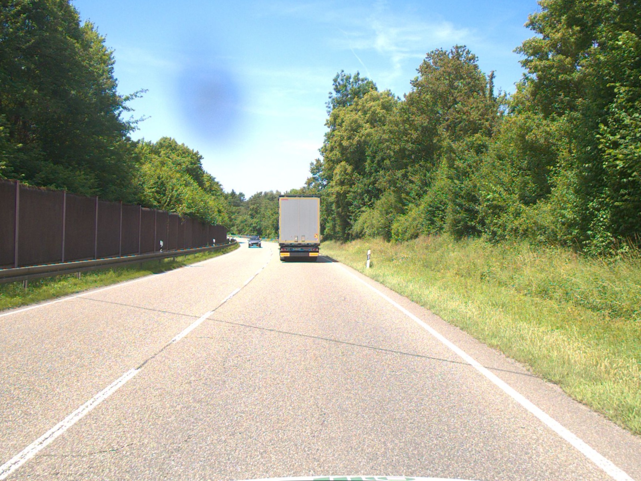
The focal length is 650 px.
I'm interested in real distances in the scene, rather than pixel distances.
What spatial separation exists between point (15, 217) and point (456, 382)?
17358 millimetres

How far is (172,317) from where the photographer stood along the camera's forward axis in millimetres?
12468

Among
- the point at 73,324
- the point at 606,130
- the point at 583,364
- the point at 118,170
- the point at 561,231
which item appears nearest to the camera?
the point at 583,364

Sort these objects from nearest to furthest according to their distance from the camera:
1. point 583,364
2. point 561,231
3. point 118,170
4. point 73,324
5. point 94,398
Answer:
point 94,398
point 583,364
point 73,324
point 561,231
point 118,170

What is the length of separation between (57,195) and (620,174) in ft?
61.1

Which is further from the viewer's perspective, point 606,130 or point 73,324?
point 606,130

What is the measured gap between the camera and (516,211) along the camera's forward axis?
80.7 feet

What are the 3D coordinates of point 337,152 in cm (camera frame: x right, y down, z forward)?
(197, -988, 7654)

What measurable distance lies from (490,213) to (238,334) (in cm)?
1979

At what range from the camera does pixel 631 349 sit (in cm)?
837

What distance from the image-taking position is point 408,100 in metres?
47.0

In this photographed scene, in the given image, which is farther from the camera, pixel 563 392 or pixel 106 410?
pixel 563 392

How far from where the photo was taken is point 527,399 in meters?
6.25

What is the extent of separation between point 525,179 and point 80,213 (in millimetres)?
17570

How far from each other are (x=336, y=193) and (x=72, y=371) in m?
68.6

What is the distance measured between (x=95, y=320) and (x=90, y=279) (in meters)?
11.1

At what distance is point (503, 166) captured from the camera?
26962 mm

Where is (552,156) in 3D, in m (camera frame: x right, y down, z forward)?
(8.02, -2.75, 22.27)

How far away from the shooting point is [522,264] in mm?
20500

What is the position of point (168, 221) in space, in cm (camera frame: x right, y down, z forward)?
(-1031, -125, 4404)

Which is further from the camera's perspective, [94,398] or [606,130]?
[606,130]

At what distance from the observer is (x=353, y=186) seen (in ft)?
244

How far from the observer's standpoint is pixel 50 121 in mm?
30641
